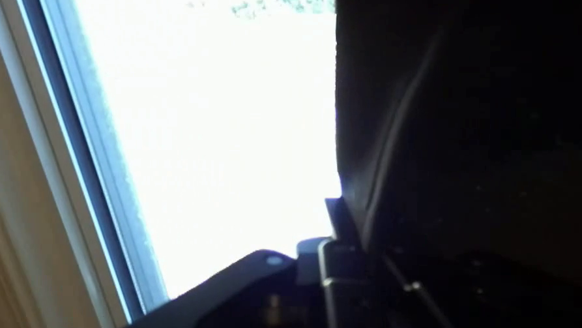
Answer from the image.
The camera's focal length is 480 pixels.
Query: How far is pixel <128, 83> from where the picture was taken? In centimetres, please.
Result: 42.9cm
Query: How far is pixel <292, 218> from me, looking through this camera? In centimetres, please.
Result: 46.6cm
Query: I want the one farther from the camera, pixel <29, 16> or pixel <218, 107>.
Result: Pixel <218, 107>
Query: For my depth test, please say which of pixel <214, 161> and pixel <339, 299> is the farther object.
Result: Pixel <214, 161>
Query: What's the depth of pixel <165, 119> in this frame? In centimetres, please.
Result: 44.3cm
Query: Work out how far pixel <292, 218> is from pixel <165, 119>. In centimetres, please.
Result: 15.4cm
